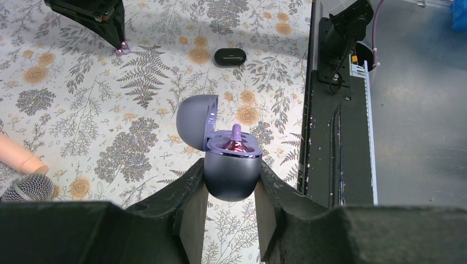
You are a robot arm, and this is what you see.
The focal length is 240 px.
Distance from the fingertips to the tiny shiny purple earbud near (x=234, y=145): forty-five millimetres.
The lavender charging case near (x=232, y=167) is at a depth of one hundred three millimetres.
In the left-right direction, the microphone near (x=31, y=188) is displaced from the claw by two hundred seventy-nine millimetres left.
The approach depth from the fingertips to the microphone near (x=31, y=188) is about sixty-nine millimetres.
